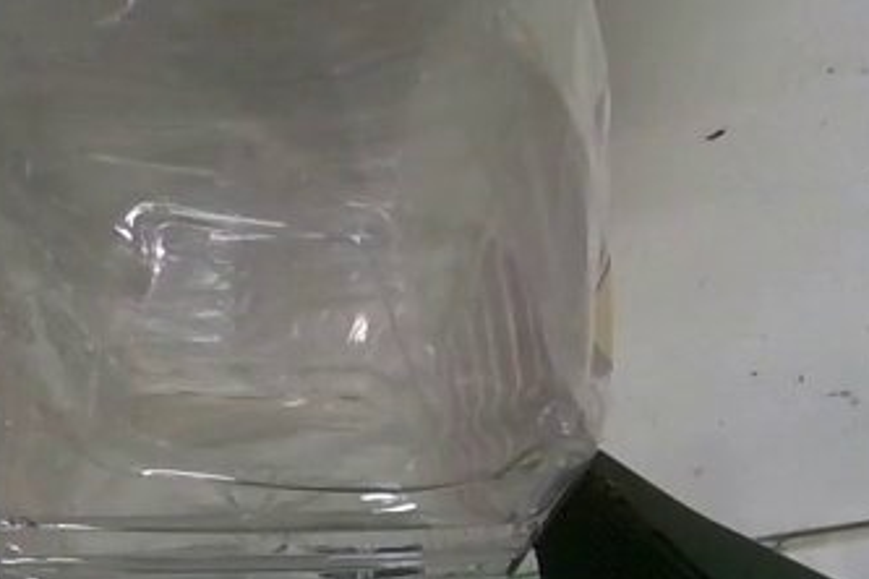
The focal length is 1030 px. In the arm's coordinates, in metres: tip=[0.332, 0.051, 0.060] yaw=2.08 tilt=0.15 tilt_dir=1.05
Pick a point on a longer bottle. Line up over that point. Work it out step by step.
Longer bottle: at (212, 249)
Going straight down, the gripper lands at: (241, 174)
Offset right in the picture ≈ -0.004 m
Offset up in the picture ≈ 0.036 m (measured parallel to the ground, though from here the point appears below the landing spot)
Picture right, in the arm's axes = (cos(yaw), sin(yaw)) = (cos(2.08), sin(2.08)) = (-0.487, 0.873)
Picture up, in the arm's axes = (-sin(yaw), cos(yaw)) = (-0.873, -0.487)
Move = offset right × picture right + offset up × picture up = -0.004 × (-0.487, 0.873) + 0.036 × (-0.873, -0.487) = (-0.029, -0.021) m
Target = tip + move = (0.332, 0.051) + (-0.029, -0.021) = (0.303, 0.030) m
Length of the move = √((-0.029)² + (-0.021)²) = 0.036 m
Lined up before the move (within 0.02 m)? 0.036 ≥ 0.02, so no
